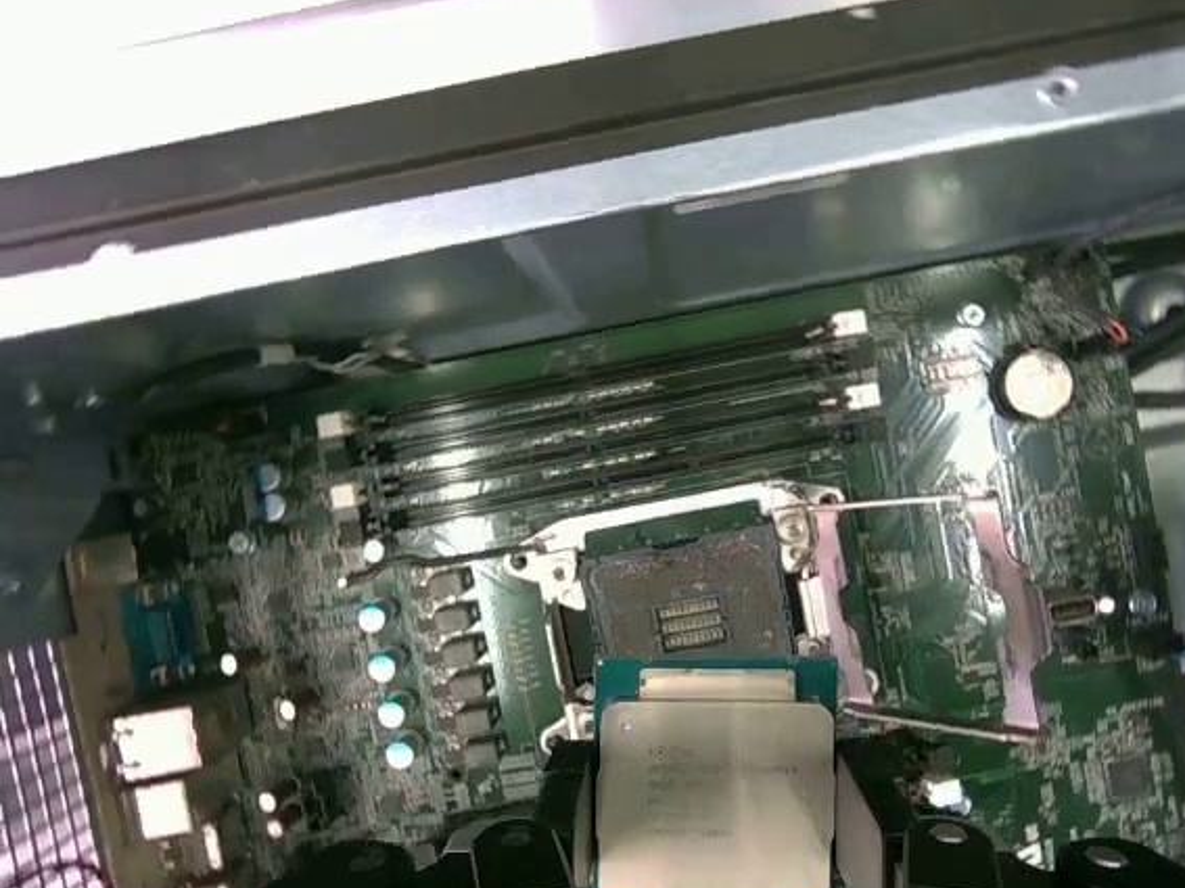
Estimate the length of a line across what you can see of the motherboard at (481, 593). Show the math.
Actual span ≈ 31.4 cm
Endpoints: (80, 618), (1161, 552)
Span in the image = √((1161 - 80)² + (618 - 552)²) = 1083 px
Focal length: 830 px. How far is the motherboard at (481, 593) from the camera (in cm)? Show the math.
Depth = focal length × actual span / span in the image = 830 × 31.4 / 1083 = 24.1 cm
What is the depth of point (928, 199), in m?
0.167
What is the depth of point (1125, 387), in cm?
25.1
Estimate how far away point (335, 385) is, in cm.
25.2
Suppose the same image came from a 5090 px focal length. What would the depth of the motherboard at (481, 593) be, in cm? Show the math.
Depth = focal length × actual span / span in the image = 5090 × 31.4 / 1083 = 147.6 cm
